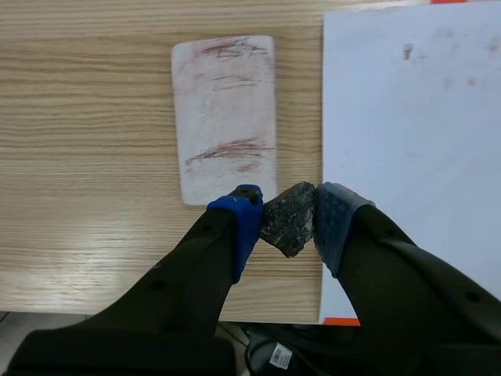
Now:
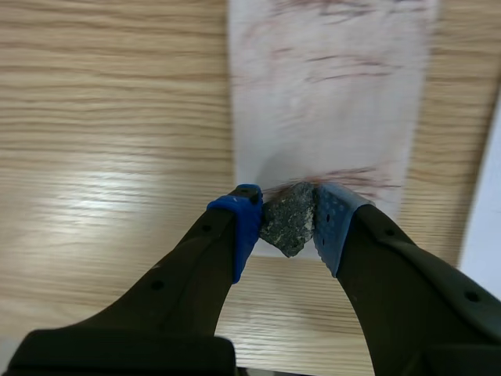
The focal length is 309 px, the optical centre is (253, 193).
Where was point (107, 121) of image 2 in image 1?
[102, 125]
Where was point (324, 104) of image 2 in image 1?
[224, 102]
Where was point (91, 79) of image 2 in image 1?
[94, 99]
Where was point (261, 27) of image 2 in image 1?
[188, 64]
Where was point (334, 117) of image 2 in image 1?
[230, 109]
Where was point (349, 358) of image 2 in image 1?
[272, 300]
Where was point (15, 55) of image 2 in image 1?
[50, 88]
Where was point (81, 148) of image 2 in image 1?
[83, 143]
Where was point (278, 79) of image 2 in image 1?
[198, 90]
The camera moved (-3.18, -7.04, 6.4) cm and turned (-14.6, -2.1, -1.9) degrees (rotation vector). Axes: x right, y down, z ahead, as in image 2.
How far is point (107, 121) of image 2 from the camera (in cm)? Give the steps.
Match in image 1: (102, 125)
Lens distortion: small
With the camera's turn undone = (102, 125) rotated by (14.6, 2.1, 1.9) degrees = (106, 32)
Parallax in y = 32 − 121 = -89 px
Pixels from centre = 32 − 193 = -161 px
Depth = (focal length × move down − pixels from centre × move ahead) / parallax = (309 × (-7.04) − (-161) × 6.4) / (-89) = (-2175.36 − (-1030.4)) / (-89) = -1144.96 / (-89) = 12.9 cm
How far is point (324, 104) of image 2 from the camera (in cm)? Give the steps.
Match in image 1: (224, 102)
Lens distortion: small
With the camera's turn undone = (224, 102) rotated by (14.6, 2.1, 1.9) degrees = (237, 7)
Parallax in y = 7 − 104 = -97 px
Pixels from centre = 7 − 193 = -186 px
Depth = (focal length × move down − pixels from centre × move ahead) / parallax = (309 × (-7.04) − (-186) × 6.4) / (-97) = (-2175.36 − (-1190.4)) / (-97) = -984.96 / (-97) = 10.2 cm
